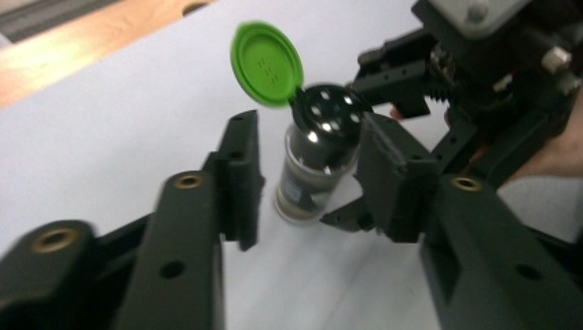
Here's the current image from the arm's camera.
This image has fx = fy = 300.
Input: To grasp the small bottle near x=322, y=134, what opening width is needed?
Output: 3.6 cm
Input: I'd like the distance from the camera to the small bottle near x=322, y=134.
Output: 13.5 cm
